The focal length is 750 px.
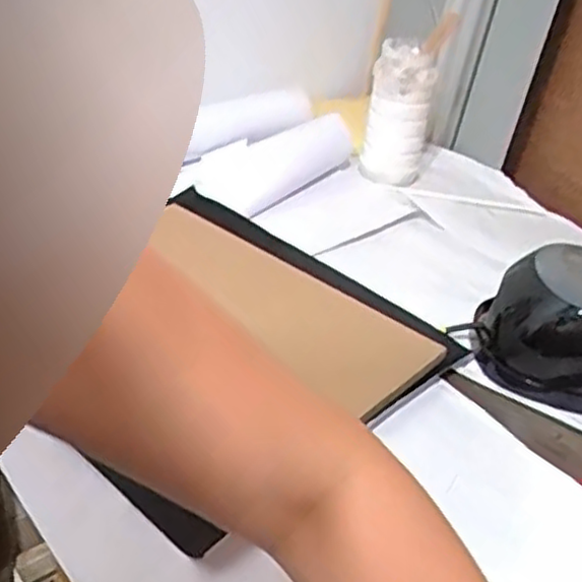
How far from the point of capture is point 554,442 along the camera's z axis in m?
0.606

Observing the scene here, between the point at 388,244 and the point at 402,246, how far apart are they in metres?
0.018

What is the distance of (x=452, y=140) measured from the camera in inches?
46.68

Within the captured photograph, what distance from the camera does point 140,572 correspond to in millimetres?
462

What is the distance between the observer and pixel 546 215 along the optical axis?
3.126ft

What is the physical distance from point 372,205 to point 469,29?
12.01 inches

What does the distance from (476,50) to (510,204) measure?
274mm

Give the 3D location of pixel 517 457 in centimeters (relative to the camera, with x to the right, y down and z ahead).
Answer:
(18.4, 13.5, 60.3)

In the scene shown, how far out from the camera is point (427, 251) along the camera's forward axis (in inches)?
34.57

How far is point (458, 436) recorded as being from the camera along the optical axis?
0.638 m

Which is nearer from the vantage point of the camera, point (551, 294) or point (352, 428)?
point (352, 428)

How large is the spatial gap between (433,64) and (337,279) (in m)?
0.369

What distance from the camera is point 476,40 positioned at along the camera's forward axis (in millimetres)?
1093

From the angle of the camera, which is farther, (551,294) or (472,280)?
(472,280)

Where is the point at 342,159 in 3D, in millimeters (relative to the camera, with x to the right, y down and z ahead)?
(72, -183, 1062)

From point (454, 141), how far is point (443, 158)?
0.108 m

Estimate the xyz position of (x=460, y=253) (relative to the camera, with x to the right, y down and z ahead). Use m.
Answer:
(0.194, -0.042, 0.862)

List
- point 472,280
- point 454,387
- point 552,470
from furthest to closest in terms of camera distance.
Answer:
point 472,280 > point 454,387 > point 552,470

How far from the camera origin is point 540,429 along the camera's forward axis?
61.7cm

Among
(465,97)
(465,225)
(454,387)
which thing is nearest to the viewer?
(454,387)

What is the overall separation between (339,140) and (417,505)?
0.782m

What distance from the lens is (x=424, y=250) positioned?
88.1cm
